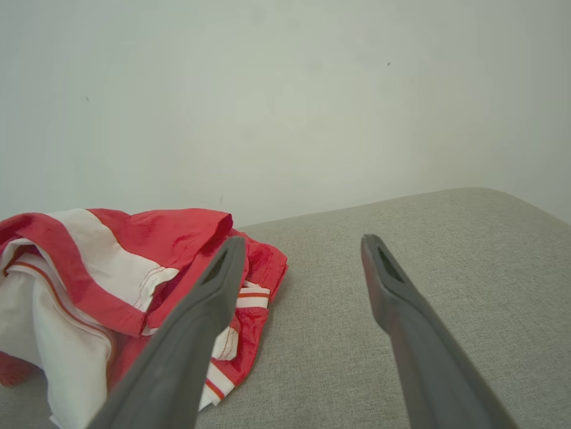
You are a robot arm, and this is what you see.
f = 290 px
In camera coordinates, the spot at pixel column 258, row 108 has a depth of 58.7 centimeters.
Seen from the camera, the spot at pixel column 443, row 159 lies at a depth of 59.9 centimeters.
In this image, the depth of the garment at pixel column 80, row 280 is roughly 22.6 centimeters.
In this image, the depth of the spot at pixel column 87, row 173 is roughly 64.7 centimeters.
